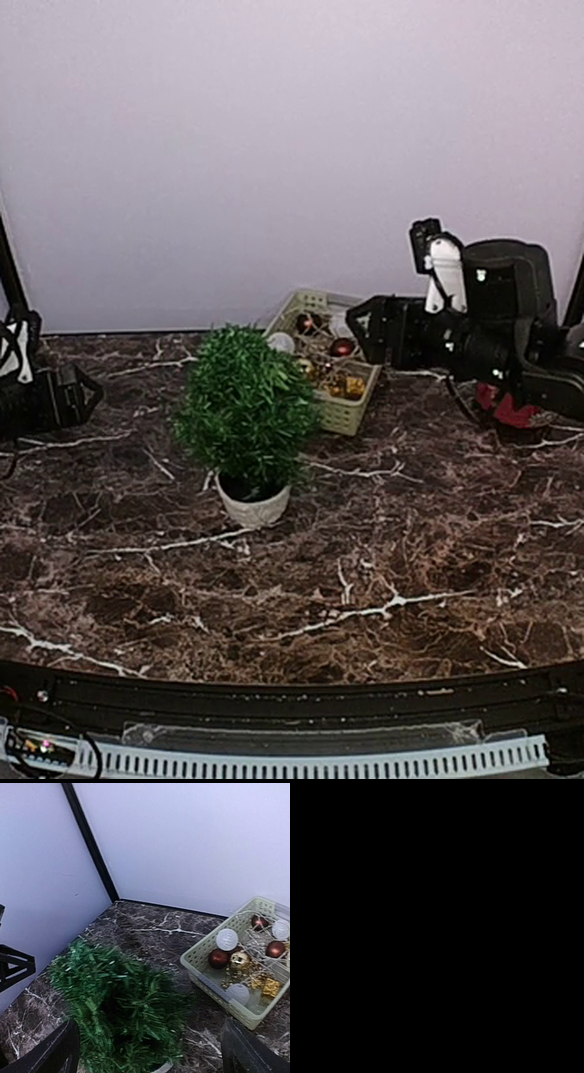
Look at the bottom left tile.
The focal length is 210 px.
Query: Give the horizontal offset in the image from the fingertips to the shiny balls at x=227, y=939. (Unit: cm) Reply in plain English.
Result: In the left-right direction, the shiny balls at x=227, y=939 is displaced from the claw by 16.7 centimetres to the right.
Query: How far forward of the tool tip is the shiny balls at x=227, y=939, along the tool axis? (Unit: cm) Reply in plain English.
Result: The approach-axis offset between the TCP and the shiny balls at x=227, y=939 is 31.6 centimetres.
